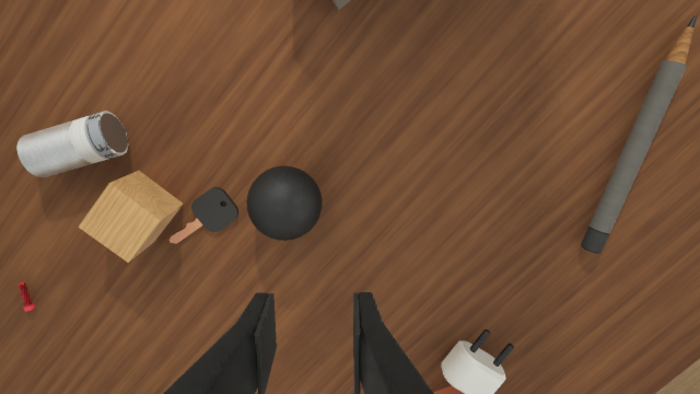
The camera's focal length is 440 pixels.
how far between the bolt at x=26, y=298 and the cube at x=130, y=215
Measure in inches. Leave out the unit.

4.7

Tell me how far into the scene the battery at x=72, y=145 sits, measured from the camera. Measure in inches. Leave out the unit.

9.5

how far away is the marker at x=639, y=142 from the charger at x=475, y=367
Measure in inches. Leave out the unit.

6.5

